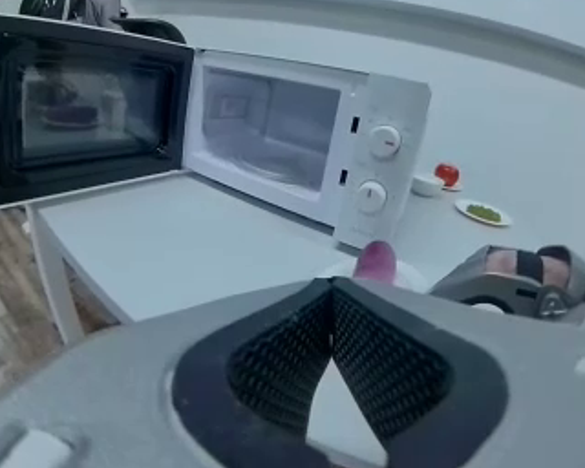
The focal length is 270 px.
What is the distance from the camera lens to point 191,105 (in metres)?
0.481

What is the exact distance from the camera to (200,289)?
1.022 ft

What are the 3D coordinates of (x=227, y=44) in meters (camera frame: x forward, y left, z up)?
(1.509, 0.469, 1.192)

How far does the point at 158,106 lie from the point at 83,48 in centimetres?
16.8

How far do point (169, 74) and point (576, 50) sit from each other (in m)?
1.659

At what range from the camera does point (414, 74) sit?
1144 mm

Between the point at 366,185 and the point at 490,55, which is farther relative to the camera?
the point at 490,55

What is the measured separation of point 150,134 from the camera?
46.0 cm

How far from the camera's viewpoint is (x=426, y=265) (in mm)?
408

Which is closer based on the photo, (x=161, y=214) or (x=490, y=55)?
(x=161, y=214)

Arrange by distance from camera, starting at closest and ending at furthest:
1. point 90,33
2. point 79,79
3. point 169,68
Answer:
point 90,33 → point 79,79 → point 169,68

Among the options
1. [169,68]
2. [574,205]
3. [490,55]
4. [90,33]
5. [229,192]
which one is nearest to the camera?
[90,33]

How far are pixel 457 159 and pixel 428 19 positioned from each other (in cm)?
76.5

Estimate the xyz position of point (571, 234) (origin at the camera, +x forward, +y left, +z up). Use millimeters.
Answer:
(1130, -1514, -131)

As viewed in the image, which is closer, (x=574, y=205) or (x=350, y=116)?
(x=350, y=116)

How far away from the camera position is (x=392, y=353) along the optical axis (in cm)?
7.7

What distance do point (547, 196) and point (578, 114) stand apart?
18.50 inches

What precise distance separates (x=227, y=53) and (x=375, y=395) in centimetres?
49.9

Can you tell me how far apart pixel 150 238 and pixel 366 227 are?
29.1 centimetres

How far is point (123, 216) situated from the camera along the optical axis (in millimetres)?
394

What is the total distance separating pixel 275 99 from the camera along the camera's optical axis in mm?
677

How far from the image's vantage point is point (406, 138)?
30.3 cm

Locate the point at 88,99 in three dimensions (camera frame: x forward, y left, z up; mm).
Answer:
(342, 316, 176)
